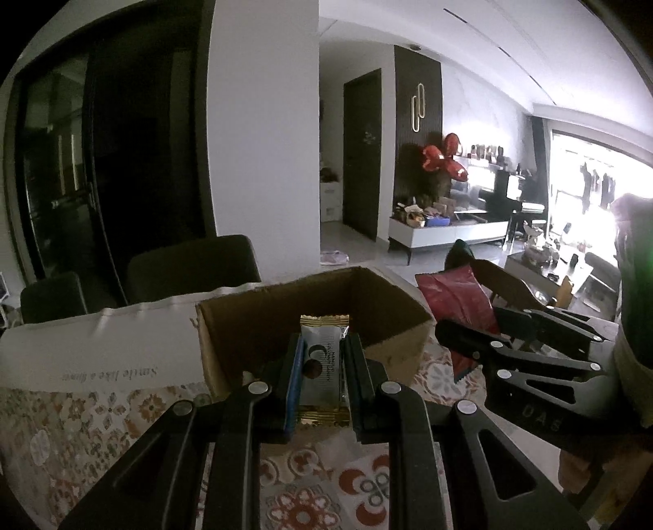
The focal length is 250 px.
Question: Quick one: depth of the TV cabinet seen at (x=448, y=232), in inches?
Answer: About 92.4in from the camera.

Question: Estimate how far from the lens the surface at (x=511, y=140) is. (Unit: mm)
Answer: It's 2637mm away.

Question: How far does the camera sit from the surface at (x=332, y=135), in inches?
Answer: The camera is 130.9in from the surface at (x=332, y=135).

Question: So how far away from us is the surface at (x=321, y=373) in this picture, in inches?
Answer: The surface at (x=321, y=373) sits about 4.4in away.

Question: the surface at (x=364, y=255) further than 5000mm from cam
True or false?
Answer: False.

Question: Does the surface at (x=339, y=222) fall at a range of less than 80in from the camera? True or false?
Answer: False.

